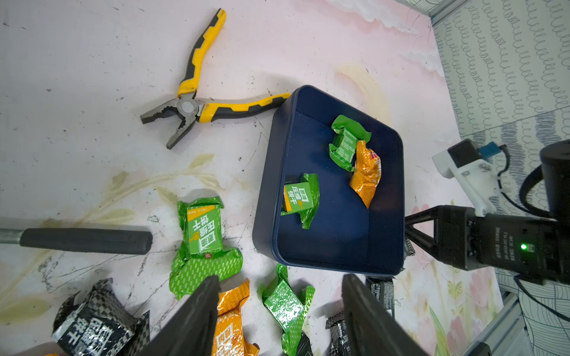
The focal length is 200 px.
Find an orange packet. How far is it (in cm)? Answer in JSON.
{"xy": [365, 179], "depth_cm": 29.2}
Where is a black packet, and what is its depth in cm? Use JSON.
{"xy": [96, 329], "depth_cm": 14.8}
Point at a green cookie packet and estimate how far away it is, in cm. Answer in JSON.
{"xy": [202, 258], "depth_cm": 18.9}
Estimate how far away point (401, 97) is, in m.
0.421
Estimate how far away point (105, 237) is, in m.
0.166
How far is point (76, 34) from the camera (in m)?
0.189
